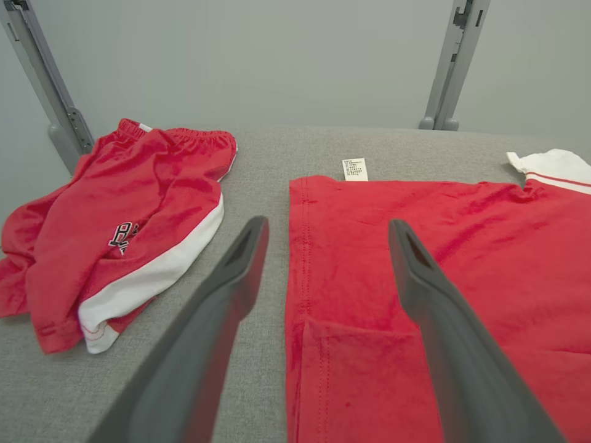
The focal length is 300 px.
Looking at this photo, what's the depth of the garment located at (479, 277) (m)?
approximately 0.235 metres
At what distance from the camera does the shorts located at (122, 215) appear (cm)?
approximately 27.5 centimetres
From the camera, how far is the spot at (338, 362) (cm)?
approximately 19.4 centimetres
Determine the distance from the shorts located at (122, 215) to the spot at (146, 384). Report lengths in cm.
approximately 25.3 centimetres
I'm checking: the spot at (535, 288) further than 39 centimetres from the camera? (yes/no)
no
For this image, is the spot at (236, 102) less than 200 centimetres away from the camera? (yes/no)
yes
